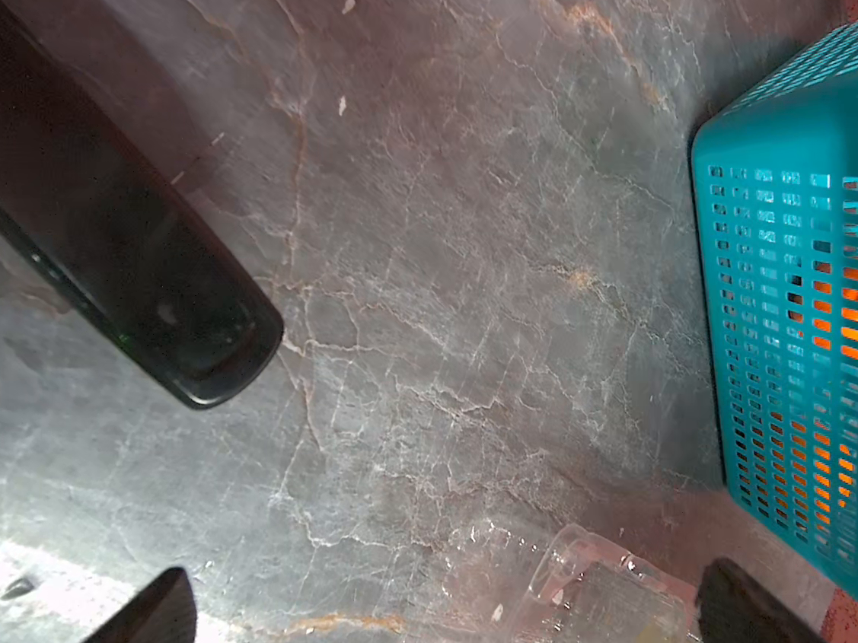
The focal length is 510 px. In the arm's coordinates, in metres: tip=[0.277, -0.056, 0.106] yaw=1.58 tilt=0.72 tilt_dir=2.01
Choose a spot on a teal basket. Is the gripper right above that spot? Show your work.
Teal basket: at (853, 163)
Spot straight below the gripper: (267, 415)
Gap right in the image: about 0.223 m
Gap up in the image: about 0.079 m
Image right, in the arm's axes = (cos(yaw), sin(yaw)) = (cos(1.58), sin(1.58)) = (-0.009, 1.000)
Image up, in the arm's axes = (-sin(yaw), cos(yaw)) = (-1.000, -0.009)
Move = gap right * image right + gap up * image up = 0.223 * (-0.009, 1.000) + 0.079 * (-1.000, -0.009) = (-0.081, 0.222) m
Goal = tip + move = (0.277, -0.056) + (-0.081, 0.222) = (0.196, 0.166) m
Distance to move = sqrt((-0.081)^2 + 0.222^2) = 0.236 m
Lined up (within 0.02 m)? 0.236 >= 0.02, so no
